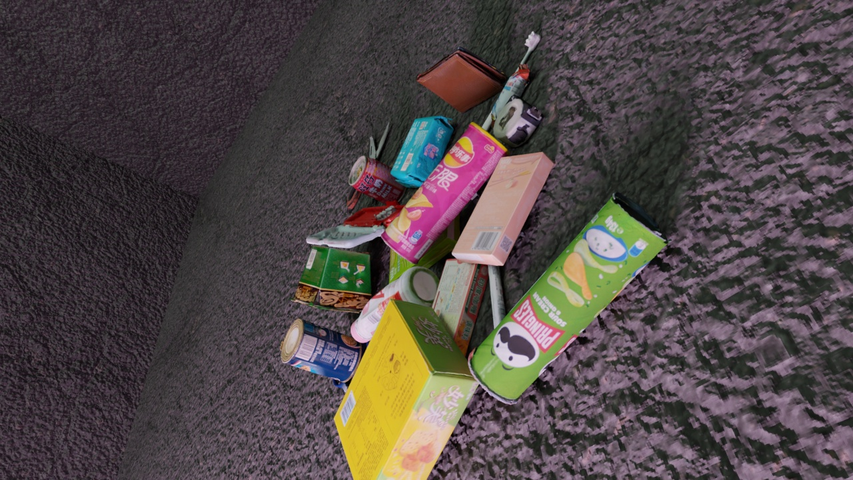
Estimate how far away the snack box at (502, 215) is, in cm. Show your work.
Edges: (530, 153), (475, 263)
Real span ≈ 15.9 cm
Apparent span = √((530 − 475)² + (263 − 153)²) = 123 px
Focal length ≈ 610 px
Depth = focal length × real span / apparent span = 610 × 15.9 / 123 = 78.9 cm
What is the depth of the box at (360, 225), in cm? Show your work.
Edges: (318, 245), (401, 204)
Real span ≈ 16.2 cm
Apparent span = √((401 − 318)² + (245 − 204)²) = 93 px
Depth = focal length × real span / apparent span = 610 × 16.2 / 93 = 106.3 cm
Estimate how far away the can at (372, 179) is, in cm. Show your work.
Edges: (351, 168), (402, 193)
Real span ≈ 10.6 cm
Apparent span = √((402 − 351)² + (193 − 168)²) = 57 px
Depth = focal length × real span / apparent span = 610 × 10.6 / 57 = 113.4 cm
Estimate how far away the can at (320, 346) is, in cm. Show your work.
Edges: (283, 339), (357, 364)
Real span ≈ 12.7 cm
Apparent span = √((357 − 283)² + (364 − 339)²) = 78 px
Depth = focal length × real span / apparent span = 610 × 12.7 / 78 = 99.3 cm
